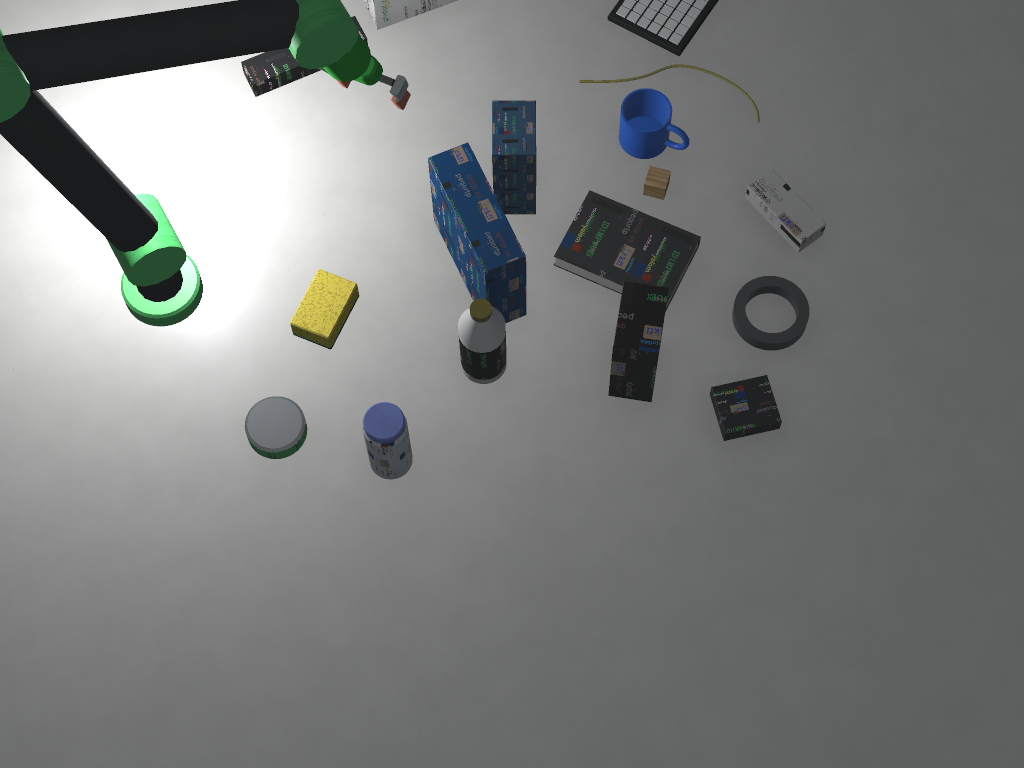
camera to point (221, 704) distance pls Answer: about 2.5 metres
I want to know how far the book near (625, 247) is from the camera. Answer: about 2.7 metres
Looking at this photo, what's the depth of the mug near (648, 124)? Answer: about 2.8 metres
